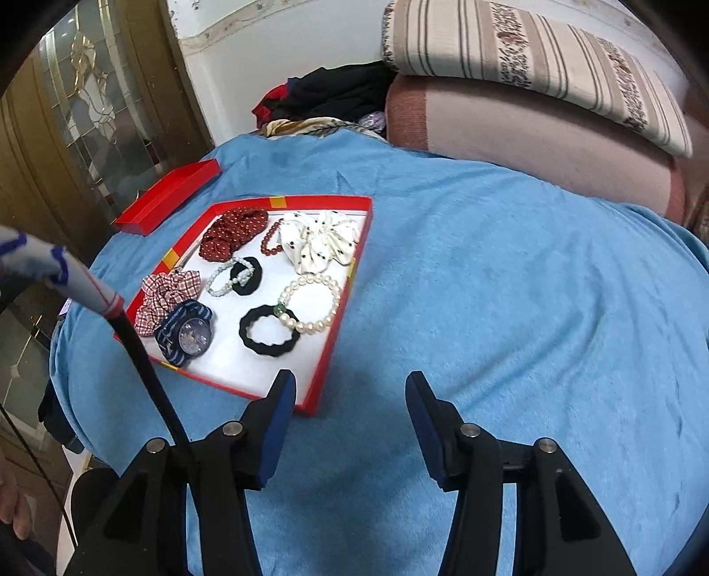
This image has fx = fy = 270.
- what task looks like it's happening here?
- it looks like the gripper is being used to pick up or sort small accessories in the tray.
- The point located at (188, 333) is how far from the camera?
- The camera sees the point located at (188, 333) at a depth of 22.1 centimetres.
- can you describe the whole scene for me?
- a white tray with a red edge sits on a blue cloth, holding scrunchies, beaded bracelets and dark hair ties. black gripper jaws reach in from the bottom, and there's a striped cushion or bolster at the back along with a pile of dark clothes. a smaller red tray or lid lies near a wooden door with decorative glass on the left.
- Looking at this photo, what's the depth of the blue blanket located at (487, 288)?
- The z-distance from the camera to the blue blanket located at (487, 288) is 24.9 centimetres.
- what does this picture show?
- a gripper's view of a blue-covered surface with a red-edged tray of hair accessories and bracelets on it.
